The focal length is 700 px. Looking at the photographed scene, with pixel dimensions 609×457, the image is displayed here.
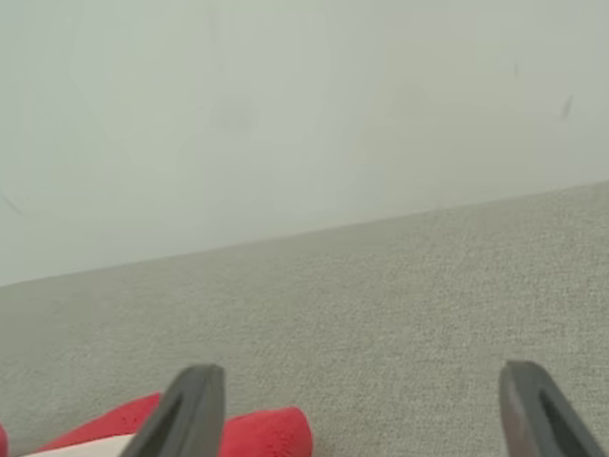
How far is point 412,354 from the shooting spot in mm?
266

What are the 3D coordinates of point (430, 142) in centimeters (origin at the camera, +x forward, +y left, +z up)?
(54.7, -9.8, 6.7)

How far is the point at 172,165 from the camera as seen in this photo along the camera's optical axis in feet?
2.108

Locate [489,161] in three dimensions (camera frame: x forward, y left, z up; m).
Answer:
(0.536, -0.142, 0.052)

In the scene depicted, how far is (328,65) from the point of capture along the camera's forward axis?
0.549 metres

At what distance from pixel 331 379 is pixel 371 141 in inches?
12.69

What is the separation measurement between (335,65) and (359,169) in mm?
83

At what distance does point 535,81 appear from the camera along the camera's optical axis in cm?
49.8

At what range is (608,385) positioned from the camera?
0.702 ft

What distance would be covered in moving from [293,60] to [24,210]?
337 mm

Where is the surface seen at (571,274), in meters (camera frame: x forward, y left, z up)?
(0.281, -0.110, -0.018)

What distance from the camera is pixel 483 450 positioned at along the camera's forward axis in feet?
0.684

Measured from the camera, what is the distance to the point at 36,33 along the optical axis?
0.634 m

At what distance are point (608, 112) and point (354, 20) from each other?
0.638 ft

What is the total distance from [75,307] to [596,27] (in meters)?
0.385

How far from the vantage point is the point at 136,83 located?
2.032ft

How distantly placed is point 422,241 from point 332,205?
0.787ft

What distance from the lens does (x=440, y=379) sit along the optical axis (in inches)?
9.71

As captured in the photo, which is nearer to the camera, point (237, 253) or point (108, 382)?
point (108, 382)
